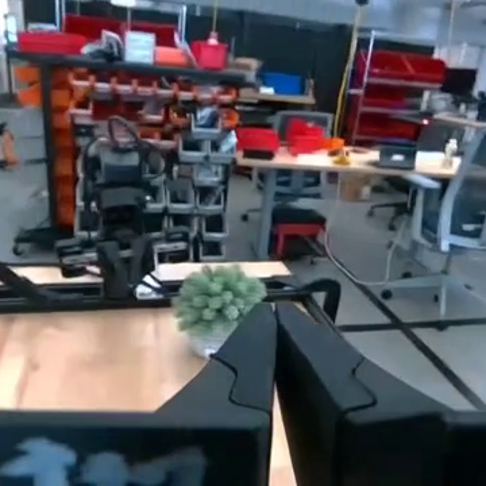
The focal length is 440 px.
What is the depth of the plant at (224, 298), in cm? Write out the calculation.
True size ≈ 13.1 cm
Opposite edges: (177, 301), (263, 296)
Size in pixels = √((263 − 177)² + (301 − 296)²) = 86 px
Depth = focal length × true size / size in pixels = 440 × 13.1 / 86 = 67.0 cm
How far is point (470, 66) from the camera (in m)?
4.252
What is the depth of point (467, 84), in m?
3.873
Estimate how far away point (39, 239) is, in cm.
268.2
